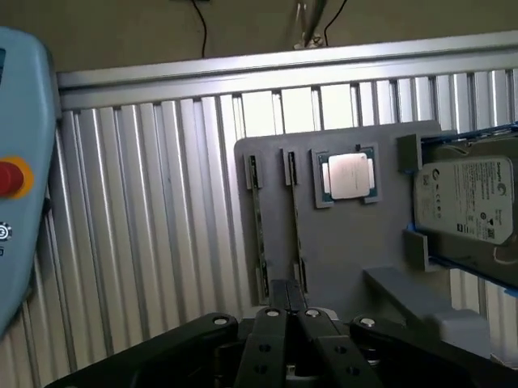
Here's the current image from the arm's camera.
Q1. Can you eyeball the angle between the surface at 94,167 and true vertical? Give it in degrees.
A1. 90°

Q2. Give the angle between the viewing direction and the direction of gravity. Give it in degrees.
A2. 3°

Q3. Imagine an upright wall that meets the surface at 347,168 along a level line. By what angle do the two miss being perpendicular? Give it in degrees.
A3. 2°

